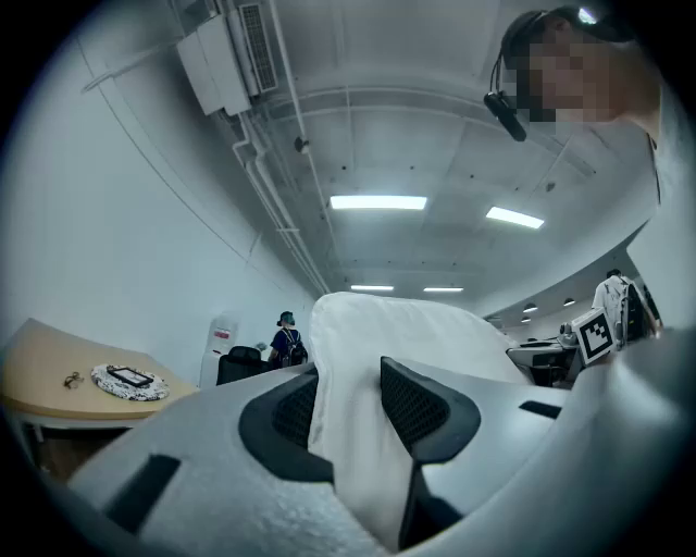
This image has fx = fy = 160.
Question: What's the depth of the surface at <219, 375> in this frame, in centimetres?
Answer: 113.7 centimetres

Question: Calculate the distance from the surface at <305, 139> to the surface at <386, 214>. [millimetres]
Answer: 2326 millimetres

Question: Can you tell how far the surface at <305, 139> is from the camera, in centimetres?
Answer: 130.4 centimetres

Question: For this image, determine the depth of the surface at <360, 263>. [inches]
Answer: 203.2 inches

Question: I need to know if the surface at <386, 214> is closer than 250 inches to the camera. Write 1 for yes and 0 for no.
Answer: 1

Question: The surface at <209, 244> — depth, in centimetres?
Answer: 149.6 centimetres

